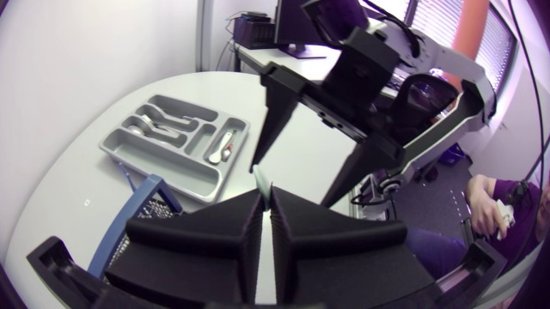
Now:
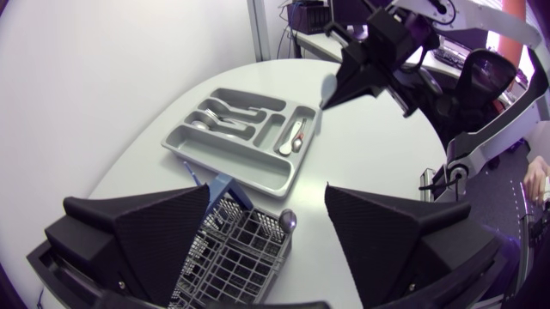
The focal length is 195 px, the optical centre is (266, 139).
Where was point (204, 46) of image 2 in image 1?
[149, 51]
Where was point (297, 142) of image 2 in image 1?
[226, 152]
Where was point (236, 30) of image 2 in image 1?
[182, 38]
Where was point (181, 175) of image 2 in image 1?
[116, 178]
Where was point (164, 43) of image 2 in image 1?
[112, 43]
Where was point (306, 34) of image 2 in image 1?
[248, 49]
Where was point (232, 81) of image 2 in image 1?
[170, 88]
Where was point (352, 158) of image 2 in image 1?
[279, 168]
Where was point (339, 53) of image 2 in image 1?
hidden
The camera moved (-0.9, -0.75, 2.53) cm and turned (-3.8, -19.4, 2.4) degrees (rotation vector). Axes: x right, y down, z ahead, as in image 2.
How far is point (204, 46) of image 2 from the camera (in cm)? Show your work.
In image 1: (149, 51)
Lens distortion: too large to triangulate
Depth by eye ≈ 81.4 cm
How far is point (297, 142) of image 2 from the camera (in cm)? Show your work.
In image 1: (226, 152)
Lens distortion: small
Without the rotation = (226, 152) rotated by (3.8, 19.4, -2.4) degrees = (293, 139)
Disparity in x = 293 - 297 = -4 px, too small to triangulate
Depth by eye ≈ 48.5 cm
